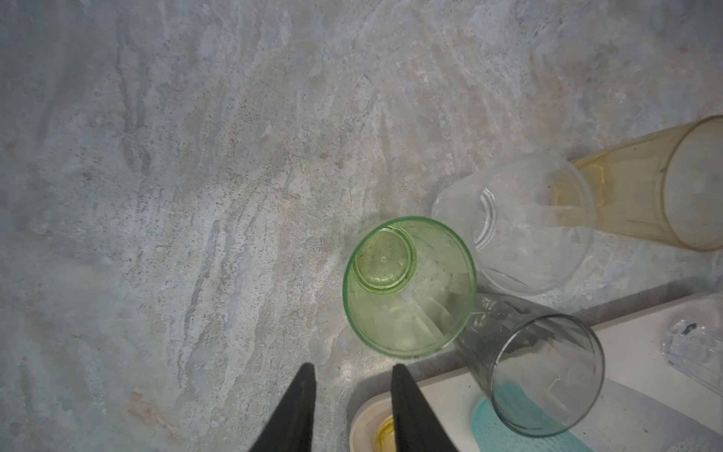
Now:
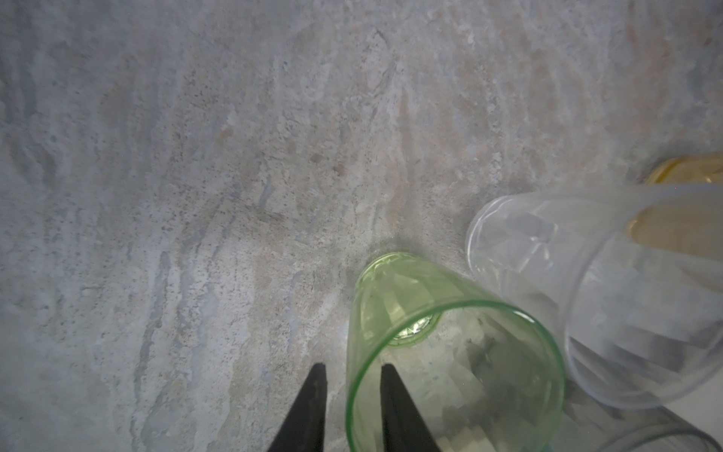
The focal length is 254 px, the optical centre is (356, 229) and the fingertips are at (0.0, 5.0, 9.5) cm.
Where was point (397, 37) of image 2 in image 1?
[377, 78]
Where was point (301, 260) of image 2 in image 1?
[312, 228]
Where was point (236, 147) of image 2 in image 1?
[270, 148]
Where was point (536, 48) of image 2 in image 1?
[470, 84]
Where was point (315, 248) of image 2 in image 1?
[322, 219]
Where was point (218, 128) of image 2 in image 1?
[259, 136]
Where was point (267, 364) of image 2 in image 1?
[284, 309]
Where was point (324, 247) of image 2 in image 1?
[328, 219]
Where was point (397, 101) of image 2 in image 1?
[378, 118]
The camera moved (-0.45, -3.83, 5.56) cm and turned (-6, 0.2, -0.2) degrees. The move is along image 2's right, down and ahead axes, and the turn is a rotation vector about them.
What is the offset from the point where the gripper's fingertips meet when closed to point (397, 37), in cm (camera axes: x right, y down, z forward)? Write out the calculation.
Same point in image 1: (377, 78)
Lens distortion: small
With the camera's turn undone = (377, 78) rotated by (6, -0.2, 0.2) degrees = (378, 40)
Parallax in x = 378 - 397 = -19 px
Pixels from centre = 378 - 356 = 22 px
Depth = (focal length × move right - pixels from centre × move ahead) / parallax = (254 × (-0.45) - 22 × 5.56) / (-19) = (-114.3 - 122.32) / (-19) = -236.62 / (-19) = 12.5 cm
Right of the camera ≈ 2.0 cm
Down from the camera ≈ -8.9 cm
From the fingertips = (right, down, depth) - fingertips = (2.0, -8.9, 12.5) - (0.0, 5.0, 9.5) = (2.0, -13.9, 3.0) cm
If I closed now, would that point be between the fingertips? no
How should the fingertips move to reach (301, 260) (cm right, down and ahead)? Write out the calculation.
Same point in image 1: (312, 228)
Lens distortion: small
With the camera's turn undone = (312, 228) rotated by (6, -0.2, 0.2) degrees = (311, 201)
Parallax in y = 201 - 260 = -59 px
Pixels from centre = 201 - 229 = -28 px
Depth = (focal length × move down - pixels from centre × move ahead) / parallax = (254 × (-3.83) - (-28) × 5.56) / (-59) = (-972.82 - (-155.68)) / (-59) = -817.14 / (-59) = 13.8 cm
Right of the camera = (x - centre x) × depth / focal length = (301 - 356) × 13.8 / 254 = -3.0 cm
Down from the camera = (y - centre y) × depth / focal length = (260 - 229) × 13.8 / 254 = 1.7 cm
From the fingertips = (right, down, depth) - fingertips = (-3.0, 1.7, 13.8) - (0.0, 5.0, 9.5) = (-3.0, -3.3, 4.3) cm
If I closed now, would that point be between the fingertips? no
